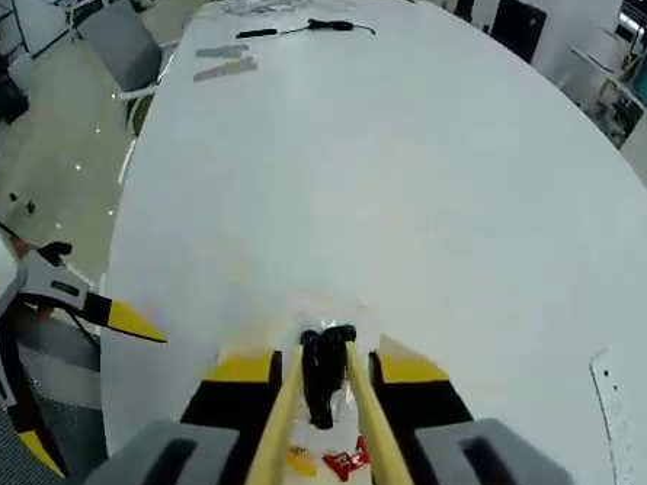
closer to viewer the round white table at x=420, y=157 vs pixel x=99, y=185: the round white table at x=420, y=157
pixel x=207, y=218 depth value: 36.7 centimeters
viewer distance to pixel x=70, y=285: 17.1 centimeters
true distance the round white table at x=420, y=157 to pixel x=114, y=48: 120.8 centimeters
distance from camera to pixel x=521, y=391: 25.8 centimeters
